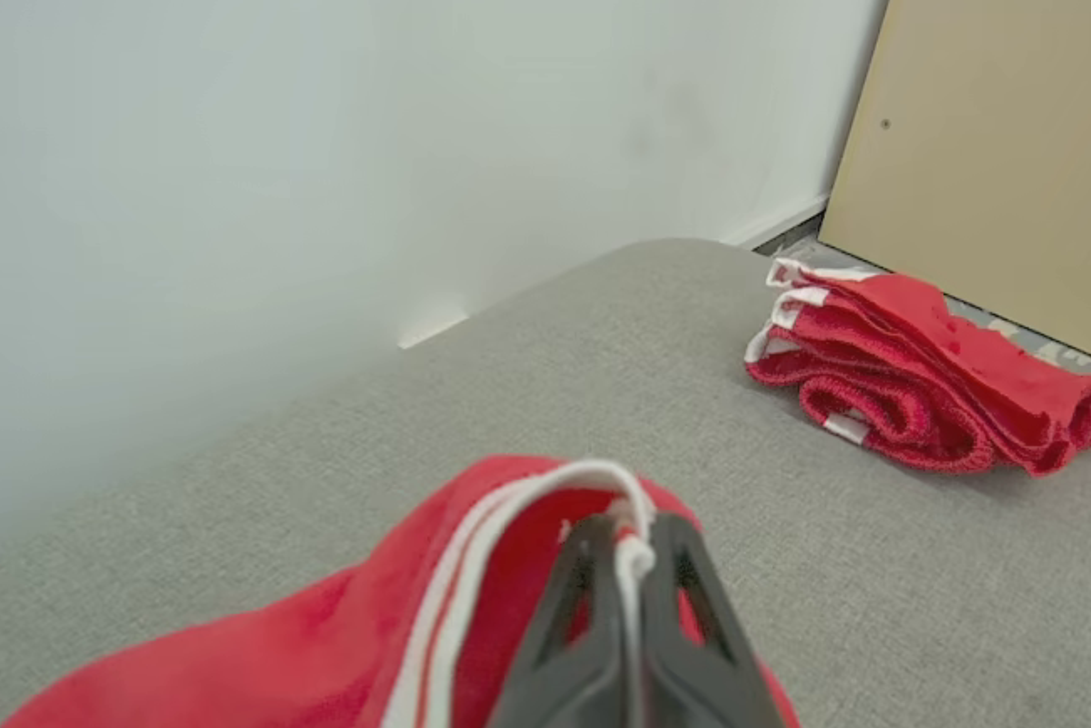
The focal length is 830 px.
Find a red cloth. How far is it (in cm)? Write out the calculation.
Location: (920, 386)
Edges: (776, 306), (1073, 454)
Span in pixels = sqrt((1073 - 776)^2 + (454 - 306)^2) = 332 px
Real span: about 14.3 cm
Depth = focal length * real span / span in pixels = 830 * 14.3 / 332 = 35.8 cm
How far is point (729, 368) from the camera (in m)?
0.424
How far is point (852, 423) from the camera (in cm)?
38.3
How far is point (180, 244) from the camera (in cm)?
53.8
